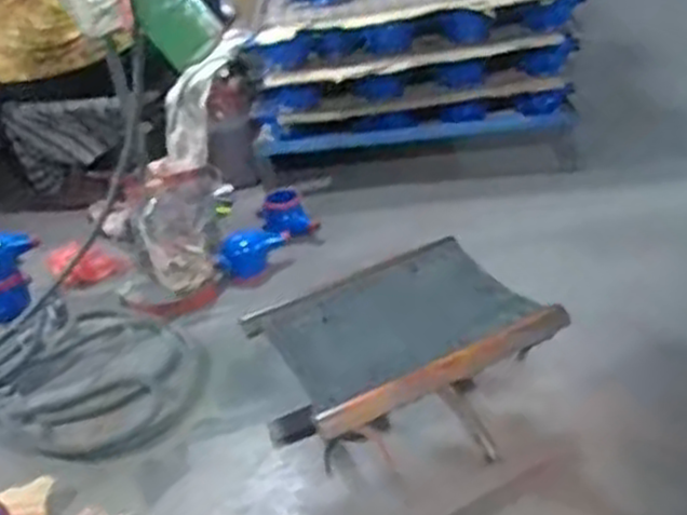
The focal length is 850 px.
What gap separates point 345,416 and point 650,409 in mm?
435

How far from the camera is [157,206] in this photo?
1.518m

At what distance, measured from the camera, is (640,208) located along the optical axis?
67.62 inches

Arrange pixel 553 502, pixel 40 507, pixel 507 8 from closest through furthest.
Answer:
pixel 553 502
pixel 40 507
pixel 507 8

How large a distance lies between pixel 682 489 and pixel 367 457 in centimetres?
40.5

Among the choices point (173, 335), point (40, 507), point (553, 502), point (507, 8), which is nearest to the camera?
point (553, 502)

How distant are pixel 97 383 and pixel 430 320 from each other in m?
0.633

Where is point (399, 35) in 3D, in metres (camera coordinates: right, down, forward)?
(0.111, -0.441, 1.690)

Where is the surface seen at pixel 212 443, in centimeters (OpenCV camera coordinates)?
(-19.2, 27.2, 124.3)

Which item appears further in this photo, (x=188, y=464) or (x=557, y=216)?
(x=557, y=216)

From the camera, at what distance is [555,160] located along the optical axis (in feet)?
6.143

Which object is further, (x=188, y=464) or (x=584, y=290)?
(x=584, y=290)

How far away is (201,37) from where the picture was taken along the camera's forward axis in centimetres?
137.5

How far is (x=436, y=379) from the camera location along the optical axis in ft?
3.186

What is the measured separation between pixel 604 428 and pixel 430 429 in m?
0.237

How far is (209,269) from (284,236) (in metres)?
0.191

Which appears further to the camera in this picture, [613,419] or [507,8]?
[507,8]

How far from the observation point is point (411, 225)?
1.745 metres

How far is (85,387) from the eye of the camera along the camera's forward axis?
1.409 m

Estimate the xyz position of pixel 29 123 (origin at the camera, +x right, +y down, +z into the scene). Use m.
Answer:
(-0.699, -0.298, 1.906)

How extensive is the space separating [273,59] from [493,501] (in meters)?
1.035

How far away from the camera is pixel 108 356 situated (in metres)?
1.473

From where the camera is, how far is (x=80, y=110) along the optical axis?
1892 millimetres
